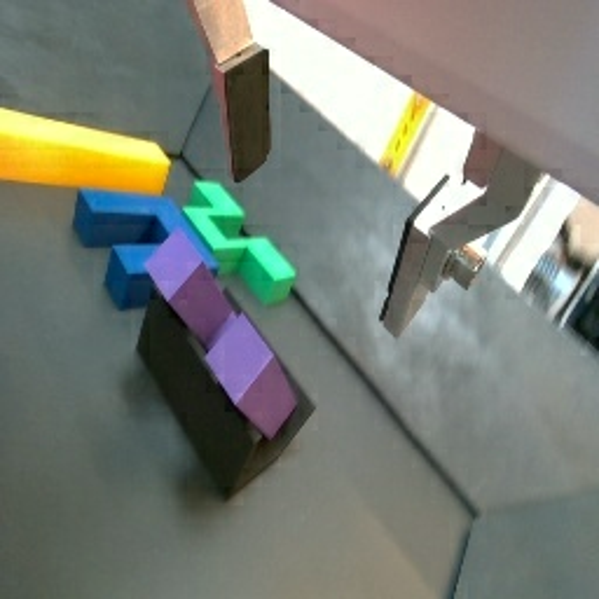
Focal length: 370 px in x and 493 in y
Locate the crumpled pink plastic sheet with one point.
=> Crumpled pink plastic sheet not found
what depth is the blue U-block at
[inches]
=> Approx. 13.8 inches
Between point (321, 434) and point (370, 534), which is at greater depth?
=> Point (321, 434)
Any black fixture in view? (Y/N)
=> Y
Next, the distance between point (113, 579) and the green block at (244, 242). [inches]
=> Approx. 11.9 inches
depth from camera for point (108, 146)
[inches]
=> Approx. 16.0 inches
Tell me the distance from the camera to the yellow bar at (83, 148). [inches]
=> Approx. 14.9 inches
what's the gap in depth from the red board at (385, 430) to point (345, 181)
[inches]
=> Not in the image
